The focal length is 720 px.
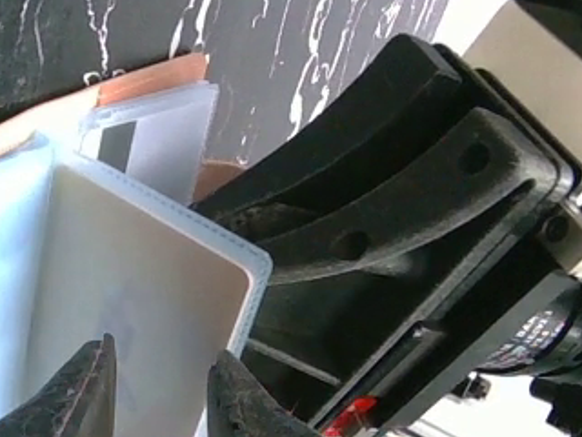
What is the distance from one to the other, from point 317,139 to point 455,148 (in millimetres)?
40

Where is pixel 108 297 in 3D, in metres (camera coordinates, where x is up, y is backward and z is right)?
(-0.018, -0.155, -0.041)

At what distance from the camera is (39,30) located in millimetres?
145

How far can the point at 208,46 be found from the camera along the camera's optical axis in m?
0.231

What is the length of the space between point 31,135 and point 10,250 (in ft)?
0.084

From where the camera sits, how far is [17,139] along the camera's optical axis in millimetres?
146

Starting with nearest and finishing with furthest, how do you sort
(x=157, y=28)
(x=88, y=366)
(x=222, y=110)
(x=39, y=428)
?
(x=39, y=428), (x=88, y=366), (x=157, y=28), (x=222, y=110)

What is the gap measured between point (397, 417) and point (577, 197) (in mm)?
74

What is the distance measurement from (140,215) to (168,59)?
0.256ft

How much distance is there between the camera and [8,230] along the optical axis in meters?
0.142

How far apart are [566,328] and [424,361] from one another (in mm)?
47

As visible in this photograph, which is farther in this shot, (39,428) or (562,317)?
(562,317)

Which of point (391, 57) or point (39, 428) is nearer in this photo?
point (39, 428)

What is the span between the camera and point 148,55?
195 mm

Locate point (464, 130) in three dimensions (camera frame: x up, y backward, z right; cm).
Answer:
(2.0, -17.2, 3.8)

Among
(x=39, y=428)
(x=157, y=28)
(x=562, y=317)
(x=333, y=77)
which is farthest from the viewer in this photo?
(x=333, y=77)

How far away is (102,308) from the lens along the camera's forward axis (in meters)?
0.156

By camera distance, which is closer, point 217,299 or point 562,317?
point 217,299

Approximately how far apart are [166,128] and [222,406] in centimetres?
11.4

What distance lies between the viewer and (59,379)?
0.112 meters

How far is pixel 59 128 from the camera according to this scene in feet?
0.523

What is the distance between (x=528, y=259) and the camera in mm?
182

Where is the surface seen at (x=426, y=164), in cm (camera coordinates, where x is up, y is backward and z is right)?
(1.2, -17.4, 3.1)
